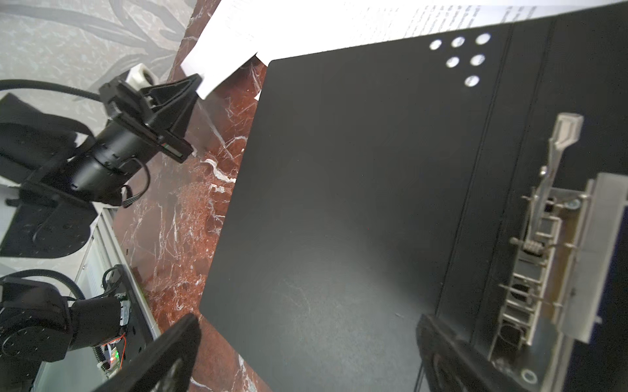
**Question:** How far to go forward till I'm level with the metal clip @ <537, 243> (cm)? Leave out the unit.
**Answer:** 3.4

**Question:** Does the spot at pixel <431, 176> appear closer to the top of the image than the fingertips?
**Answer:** yes

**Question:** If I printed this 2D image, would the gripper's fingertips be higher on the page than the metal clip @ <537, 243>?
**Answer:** no

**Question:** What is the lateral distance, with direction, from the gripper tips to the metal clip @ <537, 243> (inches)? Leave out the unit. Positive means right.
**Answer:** 5.0

